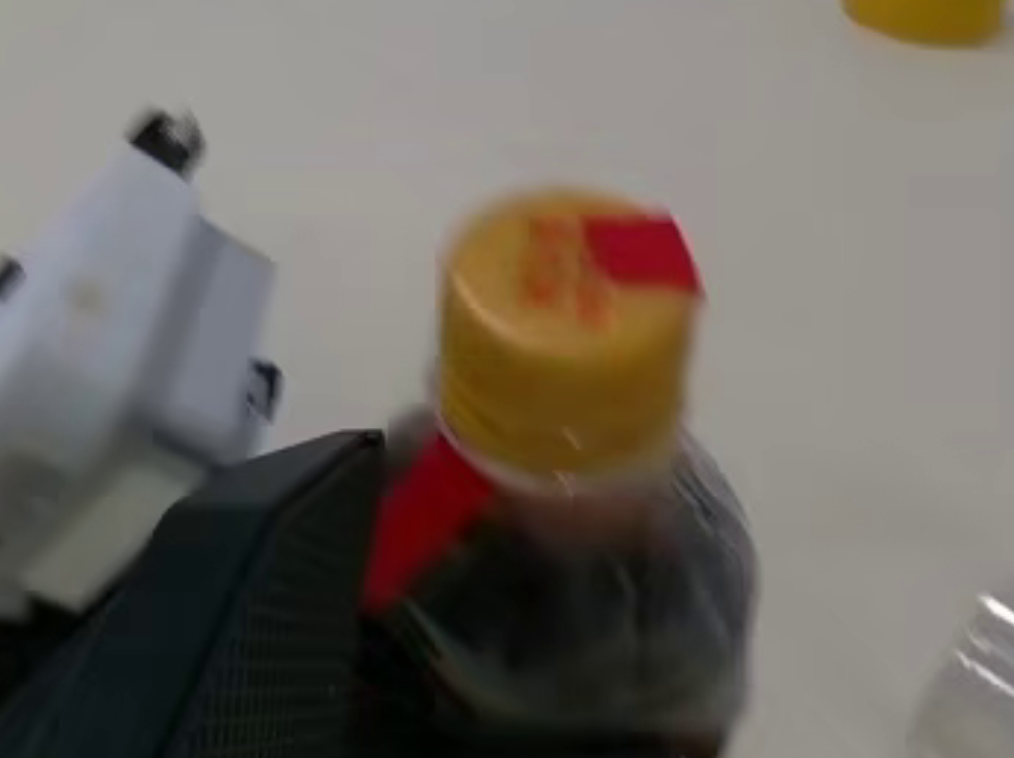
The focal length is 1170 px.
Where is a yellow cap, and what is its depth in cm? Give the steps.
Position in the image: (559, 377)
Edge pixels: (559, 473), (576, 191)
Size in pixels = sqrt((576 - 559)**2 + (473 - 191)**2) = 283 px
Real size ~ 3.0 cm
Depth = focal length * real size / size in pixels = 1170 * 3.0 / 283 = 12.4 cm
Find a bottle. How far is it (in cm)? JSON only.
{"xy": [559, 568], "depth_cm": 13.5}
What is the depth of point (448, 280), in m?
0.12
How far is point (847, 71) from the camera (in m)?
0.54
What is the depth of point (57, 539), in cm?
12.8
